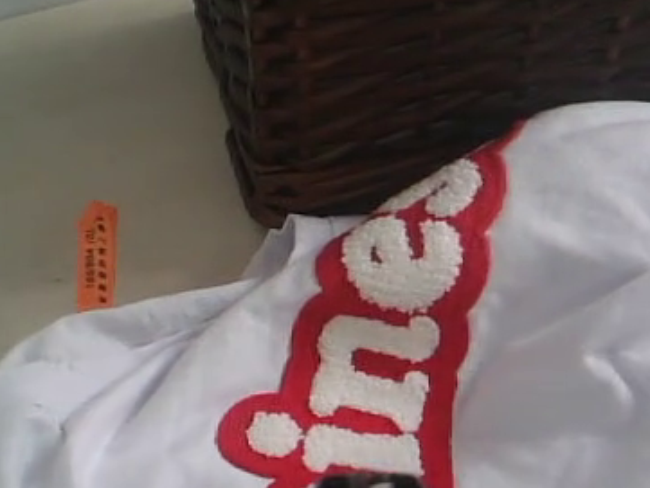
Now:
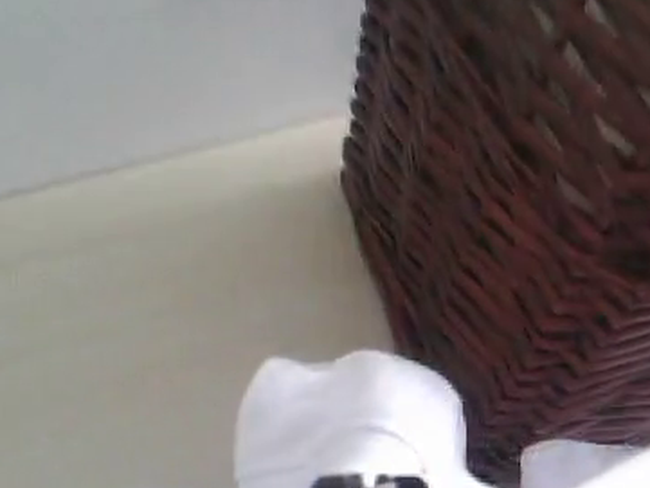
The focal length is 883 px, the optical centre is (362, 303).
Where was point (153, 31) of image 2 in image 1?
out of view
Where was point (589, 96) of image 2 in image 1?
out of view
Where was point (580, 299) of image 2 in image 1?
out of view
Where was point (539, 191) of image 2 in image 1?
out of view
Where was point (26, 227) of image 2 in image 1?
out of view
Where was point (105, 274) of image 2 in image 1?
out of view
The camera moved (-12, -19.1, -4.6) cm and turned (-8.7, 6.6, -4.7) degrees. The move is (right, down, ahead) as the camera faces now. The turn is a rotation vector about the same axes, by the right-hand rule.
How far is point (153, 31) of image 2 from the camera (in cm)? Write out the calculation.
Match in image 1: out of view, so can't triangulate
Depth ≈ 44.3 cm
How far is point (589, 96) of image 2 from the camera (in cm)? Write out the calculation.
Match in image 1: out of view, so can't triangulate
Depth ≈ 23.2 cm
